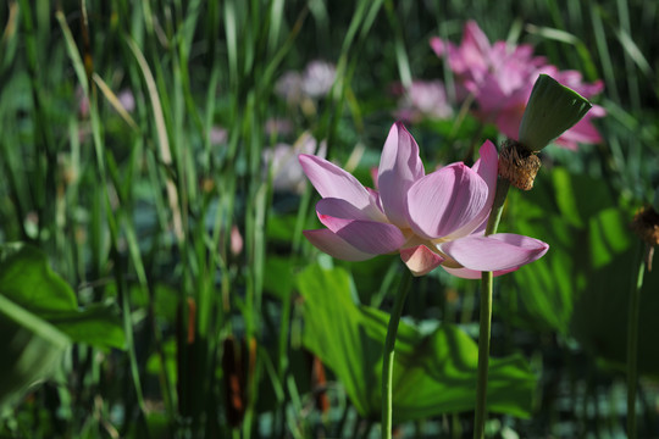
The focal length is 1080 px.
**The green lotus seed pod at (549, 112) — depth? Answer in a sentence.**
I'd estimate 0.742 meters.

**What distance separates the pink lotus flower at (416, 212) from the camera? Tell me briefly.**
About 0.806 meters from the camera.

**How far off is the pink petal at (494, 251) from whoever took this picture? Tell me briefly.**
About 0.751 meters.

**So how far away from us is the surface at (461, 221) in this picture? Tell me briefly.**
Estimated at 0.808 meters.

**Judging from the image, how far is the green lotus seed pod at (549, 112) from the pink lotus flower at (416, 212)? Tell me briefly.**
~0.128 meters

